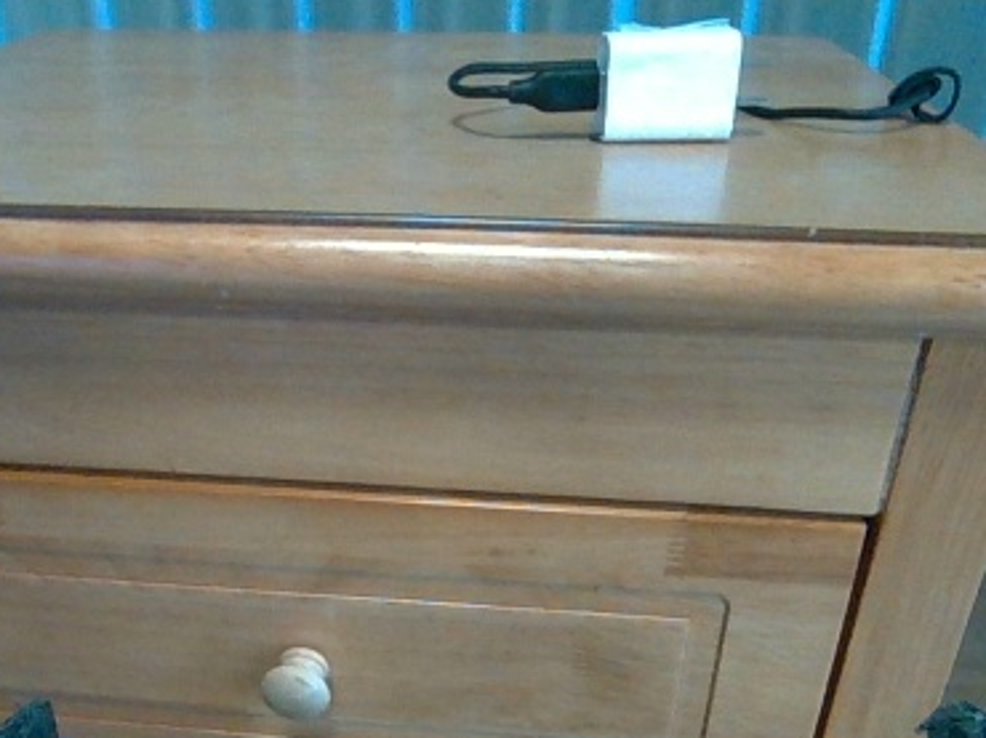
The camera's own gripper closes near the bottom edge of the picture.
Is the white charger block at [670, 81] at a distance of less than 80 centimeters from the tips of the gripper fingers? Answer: Yep.
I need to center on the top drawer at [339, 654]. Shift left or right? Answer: Should be left.
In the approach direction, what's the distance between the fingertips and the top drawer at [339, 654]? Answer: 23.3 centimeters in the pointing direction.
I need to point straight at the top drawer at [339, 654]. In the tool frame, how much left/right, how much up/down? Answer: You'd move 2.7 centimeters left and 17.8 centimeters down.
